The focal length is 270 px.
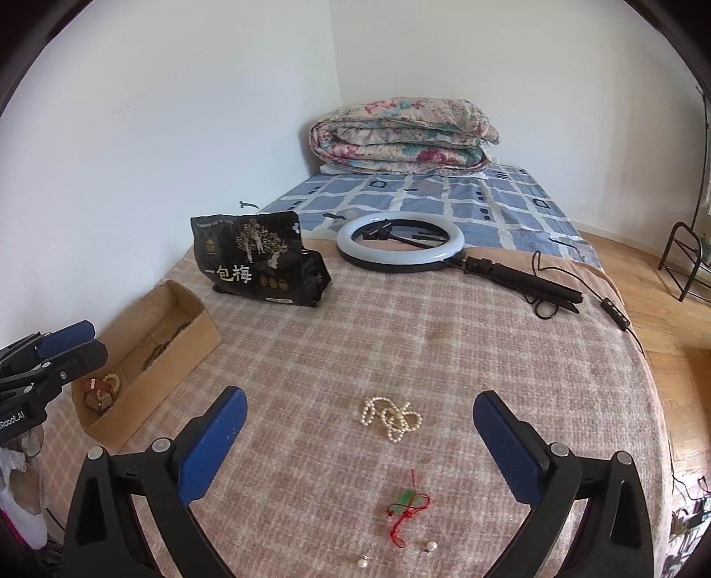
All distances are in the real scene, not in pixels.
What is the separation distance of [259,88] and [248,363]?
906mm

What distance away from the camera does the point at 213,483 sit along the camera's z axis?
0.691 feet

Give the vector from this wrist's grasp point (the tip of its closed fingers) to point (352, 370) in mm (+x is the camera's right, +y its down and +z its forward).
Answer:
(-7, 34, 182)

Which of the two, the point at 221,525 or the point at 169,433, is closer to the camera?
the point at 221,525

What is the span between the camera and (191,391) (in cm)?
30.0

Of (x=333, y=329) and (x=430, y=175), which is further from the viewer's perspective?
(x=430, y=175)

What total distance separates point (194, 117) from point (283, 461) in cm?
77.9

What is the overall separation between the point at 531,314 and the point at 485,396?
0.33 metres

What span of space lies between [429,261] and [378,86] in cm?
129.3

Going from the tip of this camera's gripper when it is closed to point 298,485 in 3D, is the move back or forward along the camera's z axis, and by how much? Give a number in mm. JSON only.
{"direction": "forward", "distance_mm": 84}

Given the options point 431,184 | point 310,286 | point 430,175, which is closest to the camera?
point 310,286

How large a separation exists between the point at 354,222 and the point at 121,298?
1.799ft

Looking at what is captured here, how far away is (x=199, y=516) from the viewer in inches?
7.11

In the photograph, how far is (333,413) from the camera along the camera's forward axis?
272mm

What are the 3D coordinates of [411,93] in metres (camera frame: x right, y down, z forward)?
(0.281, -1.125, 1.083)

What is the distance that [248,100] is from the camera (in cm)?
64.1

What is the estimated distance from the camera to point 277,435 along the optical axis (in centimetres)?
25.4

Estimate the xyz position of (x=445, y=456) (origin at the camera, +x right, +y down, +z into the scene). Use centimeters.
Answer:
(8.3, 13.9, 22.2)

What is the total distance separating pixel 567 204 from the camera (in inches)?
45.82

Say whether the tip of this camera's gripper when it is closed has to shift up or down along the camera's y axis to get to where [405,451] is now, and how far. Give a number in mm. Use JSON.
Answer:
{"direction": "down", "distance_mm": 99}

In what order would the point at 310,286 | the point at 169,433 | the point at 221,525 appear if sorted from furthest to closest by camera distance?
1. the point at 310,286
2. the point at 169,433
3. the point at 221,525

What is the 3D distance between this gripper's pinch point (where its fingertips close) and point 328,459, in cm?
15.2

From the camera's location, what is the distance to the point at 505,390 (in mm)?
264

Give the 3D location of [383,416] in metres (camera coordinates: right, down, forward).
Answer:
(0.026, 0.108, 0.260)

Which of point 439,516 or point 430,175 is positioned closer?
point 439,516

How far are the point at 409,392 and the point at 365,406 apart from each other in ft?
0.16

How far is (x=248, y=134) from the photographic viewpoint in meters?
0.70
